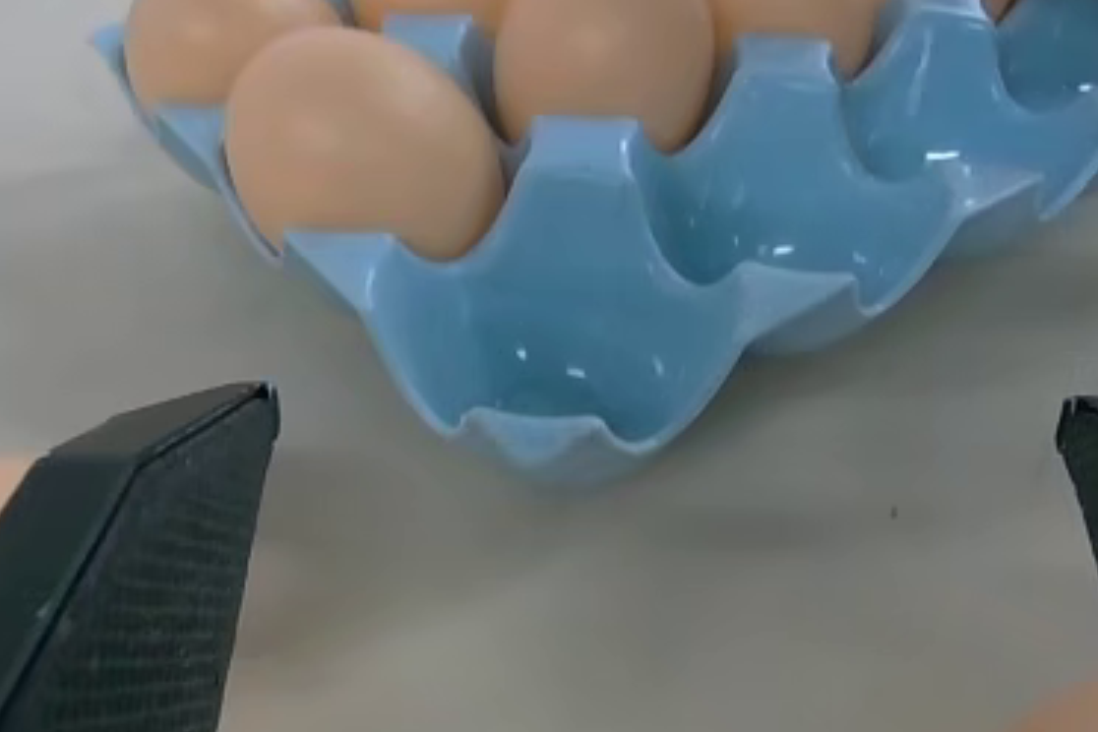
| the corner egg at [349, 137] width estimate | 4.1 cm |
